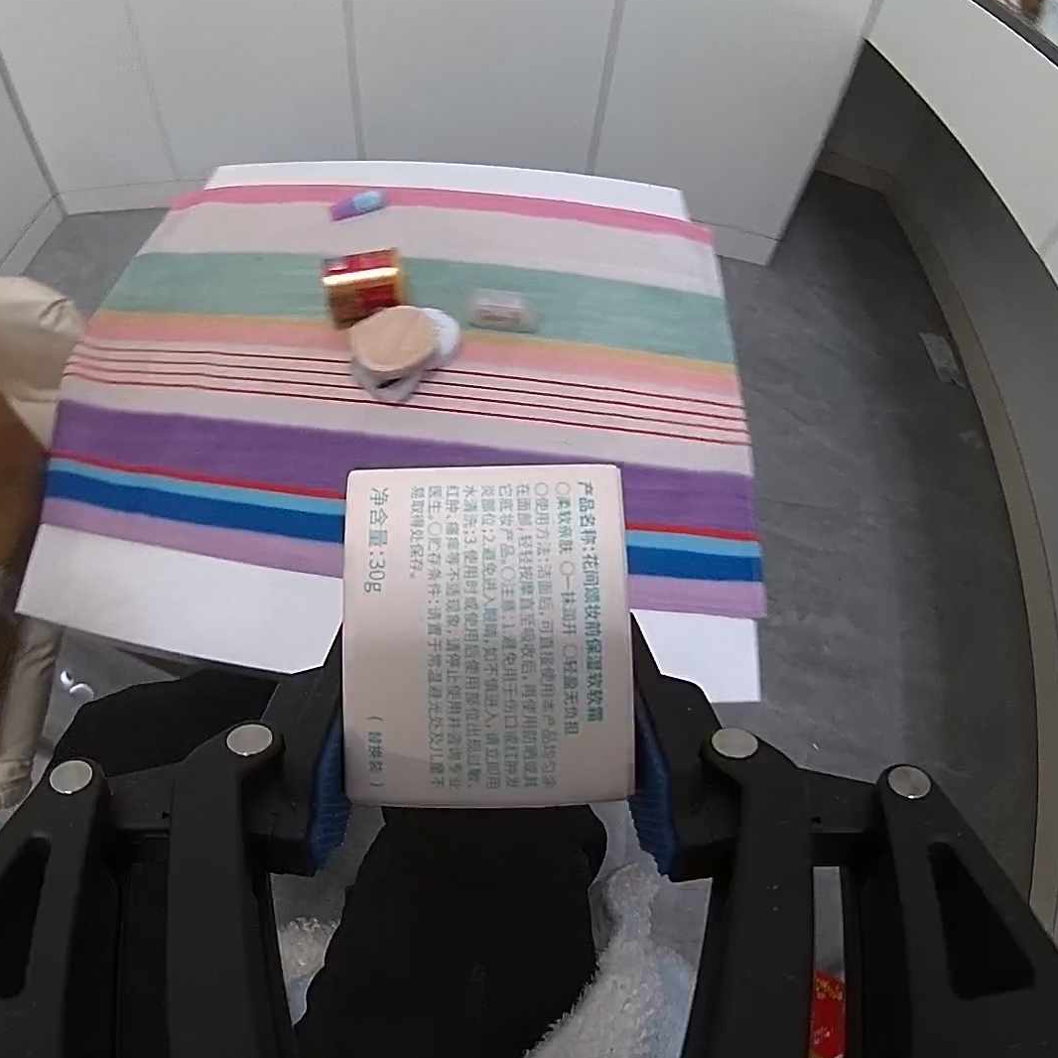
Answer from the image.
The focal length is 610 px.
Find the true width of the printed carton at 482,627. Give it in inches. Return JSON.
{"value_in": 1.7}
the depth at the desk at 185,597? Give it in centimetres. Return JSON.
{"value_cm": 38.2}
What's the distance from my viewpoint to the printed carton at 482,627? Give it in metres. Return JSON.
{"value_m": 0.086}
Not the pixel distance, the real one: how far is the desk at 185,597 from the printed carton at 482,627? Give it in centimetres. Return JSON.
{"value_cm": 36.7}
